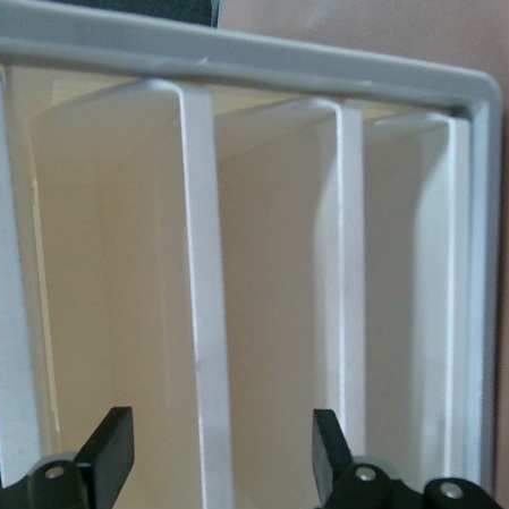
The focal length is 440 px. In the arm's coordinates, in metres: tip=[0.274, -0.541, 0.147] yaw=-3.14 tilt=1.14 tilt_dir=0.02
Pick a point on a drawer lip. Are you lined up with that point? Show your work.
Drawer lip: at (205, 283)
Spot straight below the gripper: (220, 442)
Offset right in the image ≈ -0.003 m
Offset up in the image ≈ 0.060 m
Image right, in the arm's axes = (cos(yaw), sin(yaw)) = (cos(-3.14), sin(-3.14)) = (-1.000, -0.002)
Image up, in the arm's axes = (-sin(yaw), cos(yaw)) = (0.002, -1.000)
Move = offset right · image right + offset up · image up = -0.003 · (-1.000, -0.002) + 0.060 · (0.002, -1.000) = (0.003, -0.060) m
Goal = tip + move = (0.274, -0.541) + (0.003, -0.060) = (0.277, -0.601) m
Length of the move = √(0.003² + (-0.060)²) = 0.060 m
Lined up (within 0.02 m)? 0.060 ≥ 0.02, so no
